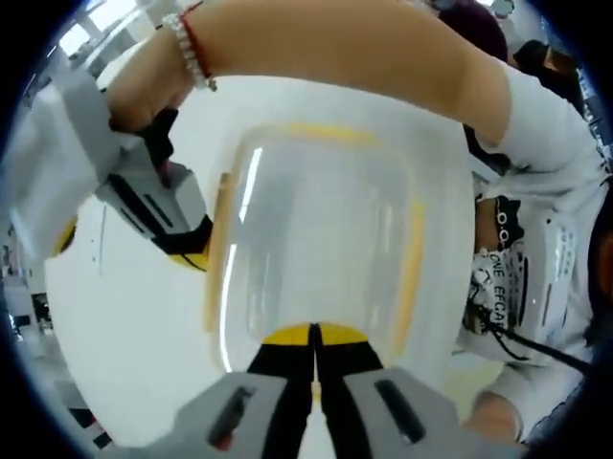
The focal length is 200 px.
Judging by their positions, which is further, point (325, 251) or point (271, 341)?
point (325, 251)

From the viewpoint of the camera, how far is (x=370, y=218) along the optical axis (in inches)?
7.95

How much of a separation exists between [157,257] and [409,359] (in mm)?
336

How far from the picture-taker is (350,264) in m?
0.197

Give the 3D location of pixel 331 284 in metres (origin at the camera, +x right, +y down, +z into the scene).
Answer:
(0.022, 0.056, 0.195)

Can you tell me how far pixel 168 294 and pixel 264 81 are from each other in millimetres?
309

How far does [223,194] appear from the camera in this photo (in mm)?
206

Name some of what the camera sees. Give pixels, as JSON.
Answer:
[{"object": "clear storage box", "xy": [316, 249]}]

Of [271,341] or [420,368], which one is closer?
[271,341]

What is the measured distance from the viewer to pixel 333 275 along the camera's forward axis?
0.644 feet

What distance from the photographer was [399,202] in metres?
0.204

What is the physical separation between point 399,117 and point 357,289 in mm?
219

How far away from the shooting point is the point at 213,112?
21.8 centimetres

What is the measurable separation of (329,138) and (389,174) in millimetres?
78

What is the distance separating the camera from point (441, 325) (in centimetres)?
18.9

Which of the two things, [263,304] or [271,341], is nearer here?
[271,341]

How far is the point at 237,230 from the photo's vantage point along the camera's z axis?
201 millimetres

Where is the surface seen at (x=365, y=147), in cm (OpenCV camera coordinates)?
(6.2, -9.1, 21.0)
